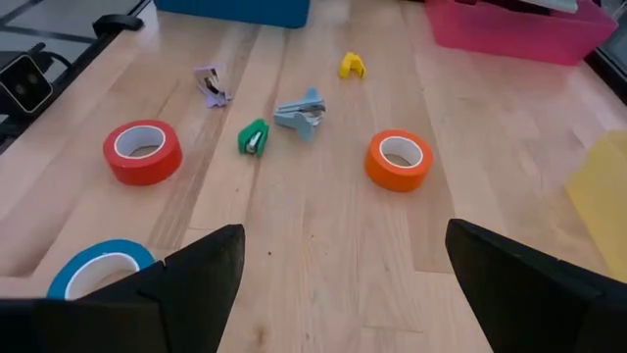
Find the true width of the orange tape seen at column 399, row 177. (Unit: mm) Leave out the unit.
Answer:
58
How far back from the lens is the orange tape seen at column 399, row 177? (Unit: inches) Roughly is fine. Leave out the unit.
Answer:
11
